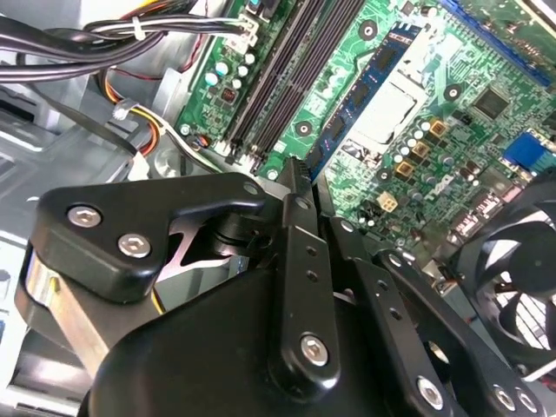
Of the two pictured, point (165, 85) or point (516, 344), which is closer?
point (516, 344)

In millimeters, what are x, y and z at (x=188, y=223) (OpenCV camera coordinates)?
(-25, 5, 96)

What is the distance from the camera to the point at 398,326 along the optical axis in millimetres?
82

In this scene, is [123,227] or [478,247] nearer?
[123,227]

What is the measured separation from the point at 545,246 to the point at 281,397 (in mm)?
202

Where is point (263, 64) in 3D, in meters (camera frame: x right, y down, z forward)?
(-0.008, -0.090, 0.219)

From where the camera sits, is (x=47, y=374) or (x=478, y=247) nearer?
(x=47, y=374)

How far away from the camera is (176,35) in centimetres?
22.7

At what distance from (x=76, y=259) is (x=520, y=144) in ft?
0.96

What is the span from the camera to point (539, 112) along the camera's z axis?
245 mm

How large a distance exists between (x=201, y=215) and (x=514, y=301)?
0.20 meters

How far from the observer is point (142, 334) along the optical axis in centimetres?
6.1

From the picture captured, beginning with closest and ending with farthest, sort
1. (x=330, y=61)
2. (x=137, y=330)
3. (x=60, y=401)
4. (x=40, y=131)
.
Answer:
(x=137, y=330)
(x=60, y=401)
(x=330, y=61)
(x=40, y=131)

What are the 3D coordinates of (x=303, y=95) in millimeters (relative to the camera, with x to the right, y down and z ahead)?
(18, -74, 232)

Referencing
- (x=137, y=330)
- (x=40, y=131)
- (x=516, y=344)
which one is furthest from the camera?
(x=40, y=131)

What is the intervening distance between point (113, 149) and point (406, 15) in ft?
0.63

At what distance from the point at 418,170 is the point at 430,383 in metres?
0.22

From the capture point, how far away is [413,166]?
0.27 meters

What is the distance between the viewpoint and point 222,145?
252 mm

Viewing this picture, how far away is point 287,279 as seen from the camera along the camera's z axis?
0.08 meters

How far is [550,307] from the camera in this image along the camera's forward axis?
0.18 metres

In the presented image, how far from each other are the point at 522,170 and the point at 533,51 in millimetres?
102

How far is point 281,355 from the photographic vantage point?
62 millimetres
